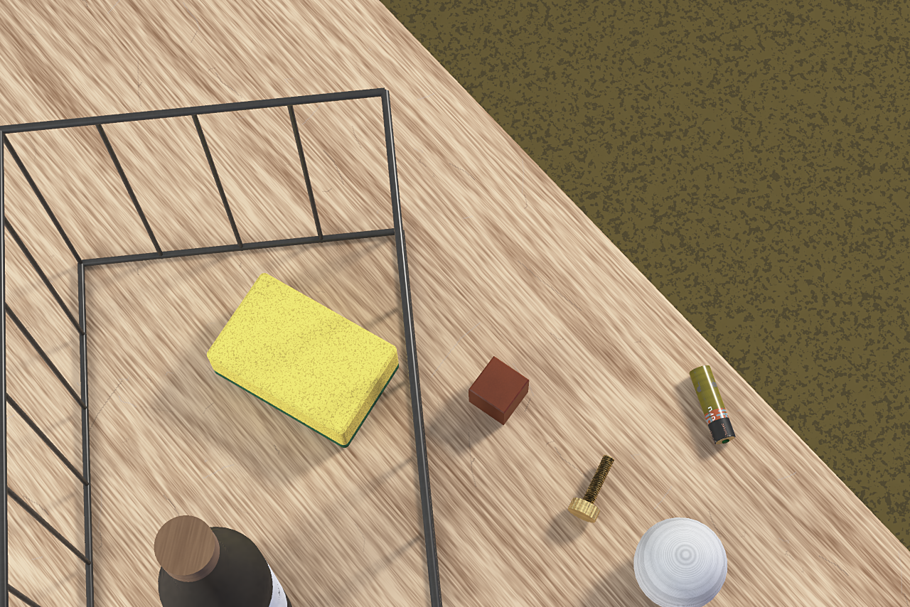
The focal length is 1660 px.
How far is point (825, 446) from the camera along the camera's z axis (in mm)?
2025

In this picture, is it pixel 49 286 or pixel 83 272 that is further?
pixel 83 272

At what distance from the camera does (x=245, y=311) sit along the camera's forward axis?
1066mm

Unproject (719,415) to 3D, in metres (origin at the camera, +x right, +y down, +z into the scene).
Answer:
(0.169, 0.072, 1.060)

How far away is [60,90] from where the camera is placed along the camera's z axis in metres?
1.163

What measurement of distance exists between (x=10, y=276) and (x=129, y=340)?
0.095 m

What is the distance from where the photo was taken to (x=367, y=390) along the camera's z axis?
104.7 cm

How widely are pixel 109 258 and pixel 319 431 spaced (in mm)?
189

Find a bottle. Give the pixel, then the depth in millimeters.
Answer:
[212,568], 827 millimeters

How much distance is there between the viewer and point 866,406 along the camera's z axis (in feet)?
6.701

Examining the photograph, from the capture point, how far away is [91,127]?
3.782 ft

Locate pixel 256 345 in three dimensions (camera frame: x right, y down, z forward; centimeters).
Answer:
(-12.7, 2.7, 105.8)

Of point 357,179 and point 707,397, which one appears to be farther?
point 357,179

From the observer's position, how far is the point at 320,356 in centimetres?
105.5

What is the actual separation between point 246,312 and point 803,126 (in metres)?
1.279

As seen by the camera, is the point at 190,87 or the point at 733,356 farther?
the point at 733,356

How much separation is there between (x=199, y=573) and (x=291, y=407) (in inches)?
9.57

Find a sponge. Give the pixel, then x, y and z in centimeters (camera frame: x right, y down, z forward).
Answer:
(303, 360), at (-9.6, 3.6, 105.4)

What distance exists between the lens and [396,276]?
1111 mm
